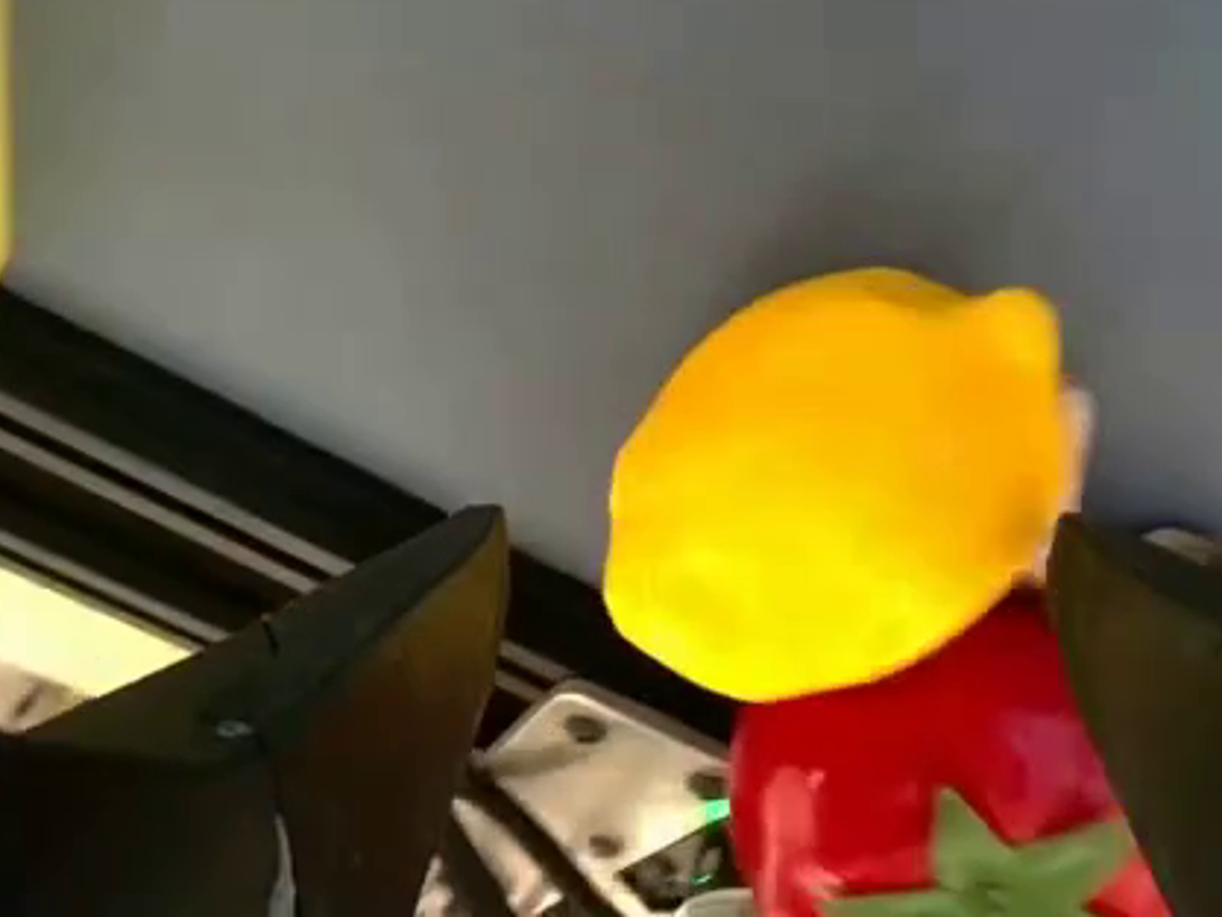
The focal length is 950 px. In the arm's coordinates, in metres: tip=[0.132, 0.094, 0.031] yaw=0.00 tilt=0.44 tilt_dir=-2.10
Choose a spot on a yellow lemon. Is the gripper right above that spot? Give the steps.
Yellow lemon: at (842, 481)
Where the gripper would land: (784, 540)
Offset right in the image: about 0.005 m
Offset up in the image: about 0.007 m
Image right, in the arm's axes = (cos(yaw), sin(yaw)) = (cos(0.00), sin(0.00)) = (1.000, 0.000)
Image up, in the arm's axes = (-sin(yaw), cos(yaw)) = (0.000, 1.000)
Move = offset right * image right + offset up * image up = 0.005 * (1.000, 0.000) + 0.007 * (0.000, 1.000) = (0.005, 0.007) m
New position = tip + move = (0.132, 0.094) + (0.005, 0.007) = (0.137, 0.101) m
Length of the move = sqrt(0.005^2 + 0.007^2) = 0.009 m
Lined up (within 0.02 m)? 0.009 < 0.02, so yes
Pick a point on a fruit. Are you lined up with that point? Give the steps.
Fruit: at (854, 760)
Where the gripper would land: (784, 540)
Offset right in the image: about 0.013 m
Offset up in the image: about -0.042 m
Image right, in the arm's axes = (cos(yaw), sin(yaw)) = (cos(0.00), sin(0.00)) = (1.000, 0.000)
Image up, in the arm's axes = (-sin(yaw), cos(yaw)) = (0.000, 1.000)
Move = offset right * image right + offset up * image up = 0.013 * (1.000, 0.000) + (-0.042) * (0.000, 1.000) = (0.013, -0.042) m
New position = tip + move = (0.132, 0.094) + (0.013, -0.042) = (0.145, 0.052) m
Length of the move = sqrt(0.013^2 + (-0.042)^2) = 0.044 m
Lined up (within 0.02 m)? 0.044 >= 0.02, so no
